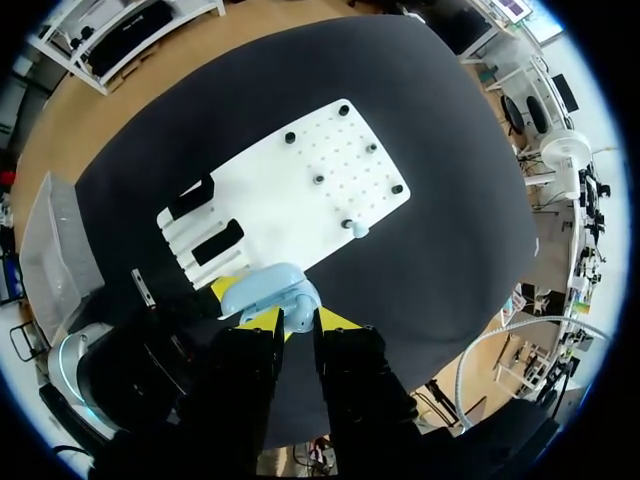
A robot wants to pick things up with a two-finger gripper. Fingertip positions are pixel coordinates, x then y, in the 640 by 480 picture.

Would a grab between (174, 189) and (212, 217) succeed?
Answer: Yes

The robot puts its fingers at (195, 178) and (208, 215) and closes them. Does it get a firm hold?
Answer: Yes

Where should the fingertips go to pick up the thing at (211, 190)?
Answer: [[190, 185], [205, 213]]

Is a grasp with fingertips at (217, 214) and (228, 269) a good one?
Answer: Yes

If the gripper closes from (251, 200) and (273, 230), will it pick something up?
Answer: No

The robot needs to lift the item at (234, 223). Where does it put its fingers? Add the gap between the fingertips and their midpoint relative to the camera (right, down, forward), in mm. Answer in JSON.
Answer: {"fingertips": [[212, 226], [233, 258]], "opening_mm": 44, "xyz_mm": [-95, 10, 225]}

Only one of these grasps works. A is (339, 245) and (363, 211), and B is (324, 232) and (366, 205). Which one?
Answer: A

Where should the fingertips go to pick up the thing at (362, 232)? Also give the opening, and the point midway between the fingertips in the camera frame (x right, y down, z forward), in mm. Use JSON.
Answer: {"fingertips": [[340, 239], [362, 216]], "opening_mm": 36, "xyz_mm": [51, -7, 239]}

